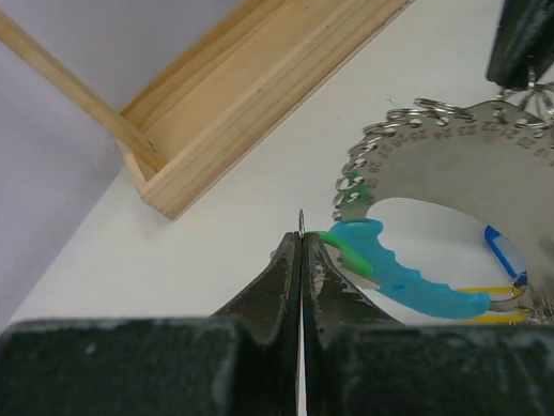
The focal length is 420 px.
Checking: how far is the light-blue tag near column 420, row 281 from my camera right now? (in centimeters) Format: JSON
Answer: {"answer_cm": 21}
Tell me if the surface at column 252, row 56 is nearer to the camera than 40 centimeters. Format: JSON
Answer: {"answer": false}
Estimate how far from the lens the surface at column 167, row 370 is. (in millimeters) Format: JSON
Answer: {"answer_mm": 33}
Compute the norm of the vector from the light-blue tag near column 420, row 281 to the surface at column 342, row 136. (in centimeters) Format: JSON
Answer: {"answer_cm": 23}
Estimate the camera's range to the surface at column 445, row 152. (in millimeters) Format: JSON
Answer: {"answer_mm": 152}
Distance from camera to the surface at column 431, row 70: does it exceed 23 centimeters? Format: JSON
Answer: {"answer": true}
